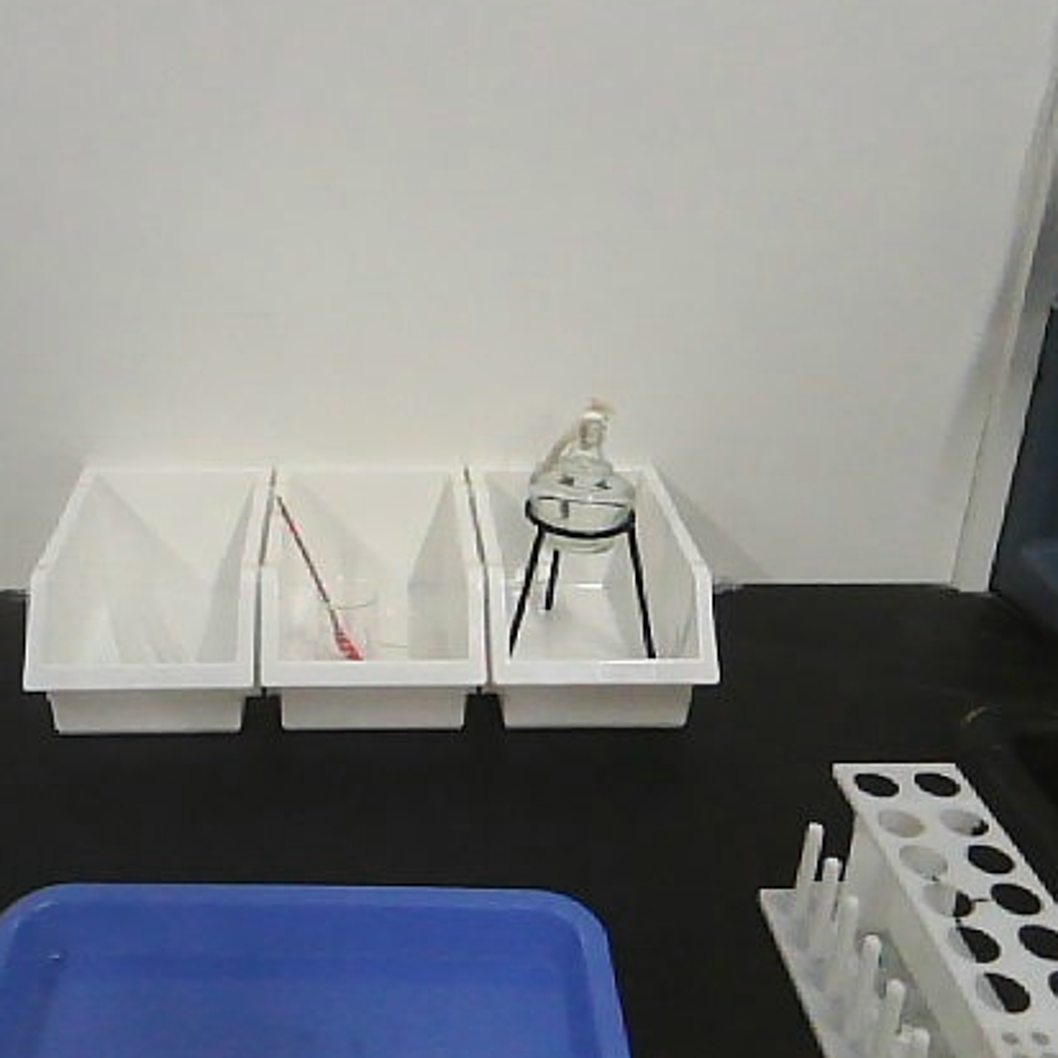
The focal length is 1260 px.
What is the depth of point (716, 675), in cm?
85.5
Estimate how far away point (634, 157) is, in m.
0.939
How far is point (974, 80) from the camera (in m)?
0.924
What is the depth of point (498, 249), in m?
0.966
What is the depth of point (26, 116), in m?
0.924
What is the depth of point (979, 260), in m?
0.979
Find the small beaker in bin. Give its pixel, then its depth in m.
(324, 641), 0.983 m
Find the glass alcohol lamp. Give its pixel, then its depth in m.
(580, 500), 0.936 m
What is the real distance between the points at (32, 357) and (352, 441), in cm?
26.2
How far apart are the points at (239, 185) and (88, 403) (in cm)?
21.4
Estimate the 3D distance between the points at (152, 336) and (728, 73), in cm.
47.5
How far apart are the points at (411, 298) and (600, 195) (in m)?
0.163
